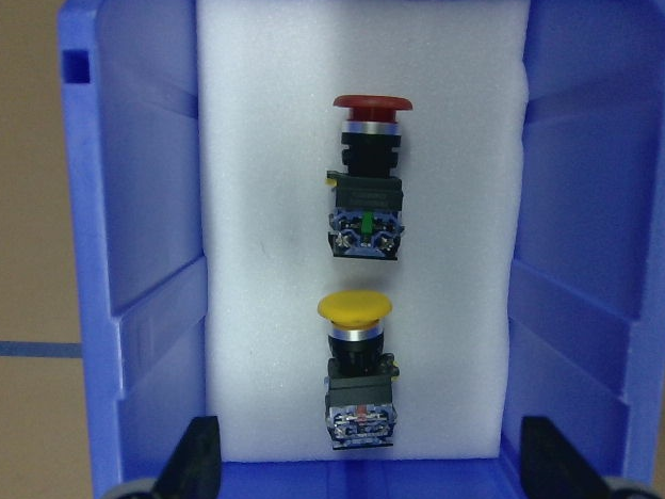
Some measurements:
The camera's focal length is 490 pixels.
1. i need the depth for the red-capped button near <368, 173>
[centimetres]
23.8
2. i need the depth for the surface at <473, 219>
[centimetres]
26.7
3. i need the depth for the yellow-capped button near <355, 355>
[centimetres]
25.0
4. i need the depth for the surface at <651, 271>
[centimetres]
16.4
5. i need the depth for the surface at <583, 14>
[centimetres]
20.2
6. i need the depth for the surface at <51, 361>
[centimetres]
30.9
